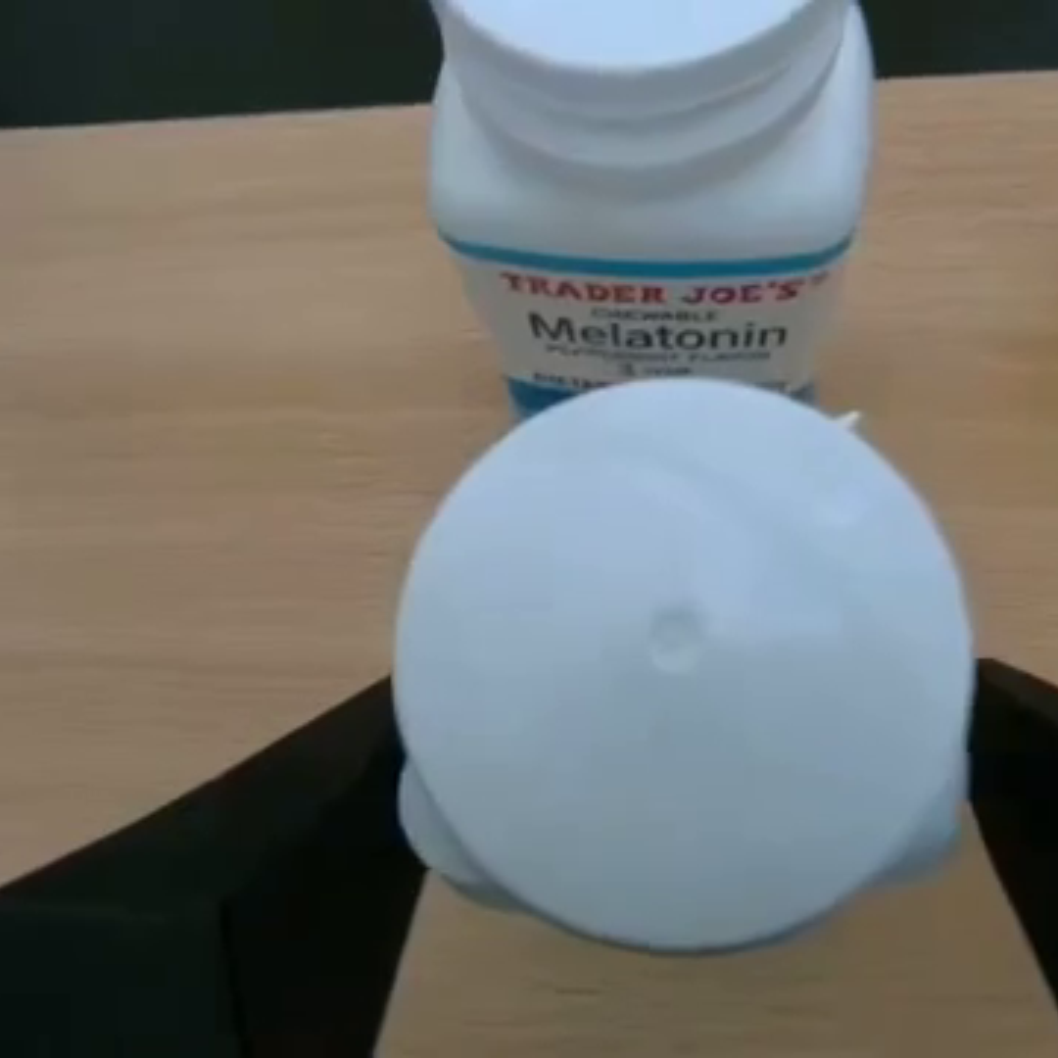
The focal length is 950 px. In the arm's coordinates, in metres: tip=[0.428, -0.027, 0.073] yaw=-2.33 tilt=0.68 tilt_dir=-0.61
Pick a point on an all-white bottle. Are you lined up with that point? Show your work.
All-white bottle: at (674, 662)
Going straight down, the gripper lands at: (700, 694)
Offset right in the image ≈ -0.001 m
Offset up in the image ≈ -0.005 m (measured in the arm's xy plane; from this camera angle, the point appears above the landing spot)
Image right, in the arm's axes = (cos(yaw), sin(yaw)) = (cos(-2.33), sin(-2.33)) = (-0.688, -0.725)
Image up, in the arm's axes = (-sin(yaw), cos(yaw)) = (0.725, -0.688)
Move = offset right · image right + offset up · image up = -0.001 · (-0.688, -0.725) + (-0.005) · (0.725, -0.688) = (-0.003, 0.004) m
New position = tip + move = (0.428, -0.027) + (-0.003, 0.004) = (0.425, -0.023) m
Distance to move = √((-0.003)² + 0.004²) = 0.005 m
Lined up (within 0.02 m)? 0.005 < 0.02, so yes
